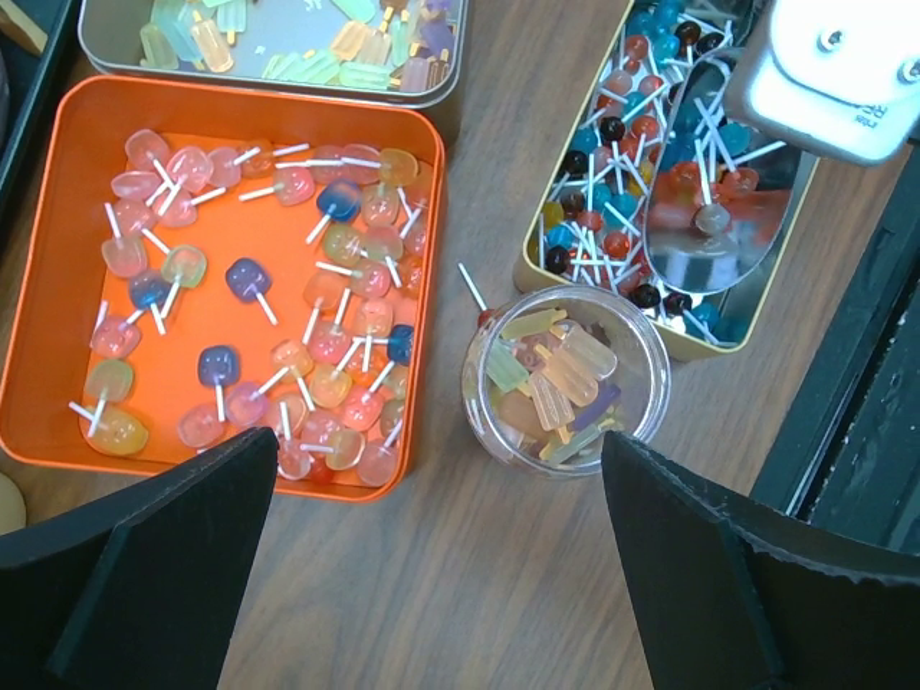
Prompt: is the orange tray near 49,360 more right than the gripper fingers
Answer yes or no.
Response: No.

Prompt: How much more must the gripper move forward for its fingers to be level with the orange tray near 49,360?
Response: Approximately 98 millimetres.

